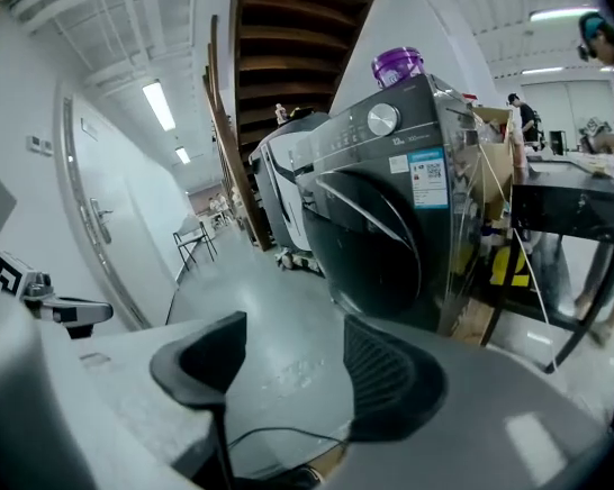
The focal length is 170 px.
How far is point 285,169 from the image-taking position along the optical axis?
37.86 inches

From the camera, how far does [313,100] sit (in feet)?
5.442

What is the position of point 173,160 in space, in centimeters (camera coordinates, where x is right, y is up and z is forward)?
(-346.0, 218.6, 338.5)

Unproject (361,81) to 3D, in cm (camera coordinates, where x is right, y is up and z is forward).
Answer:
(58.8, 164.4, 127.0)

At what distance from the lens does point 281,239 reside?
1370mm

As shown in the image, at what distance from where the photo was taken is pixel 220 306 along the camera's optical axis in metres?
1.267

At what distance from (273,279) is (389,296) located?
113.2cm

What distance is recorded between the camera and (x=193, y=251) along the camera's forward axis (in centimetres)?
324.7

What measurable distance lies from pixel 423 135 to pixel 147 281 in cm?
192.5

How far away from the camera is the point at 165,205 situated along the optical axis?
248.3cm

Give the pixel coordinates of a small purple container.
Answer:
(399, 62)

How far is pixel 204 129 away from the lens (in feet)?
9.251

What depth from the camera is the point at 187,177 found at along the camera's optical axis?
147.38 inches

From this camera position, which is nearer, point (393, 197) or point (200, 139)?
point (393, 197)

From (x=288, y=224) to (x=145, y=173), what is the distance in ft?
8.521

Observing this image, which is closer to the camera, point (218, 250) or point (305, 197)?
point (305, 197)

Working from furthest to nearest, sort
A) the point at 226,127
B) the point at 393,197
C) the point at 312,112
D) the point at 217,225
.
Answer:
the point at 217,225, the point at 226,127, the point at 312,112, the point at 393,197

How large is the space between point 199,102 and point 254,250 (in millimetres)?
2618
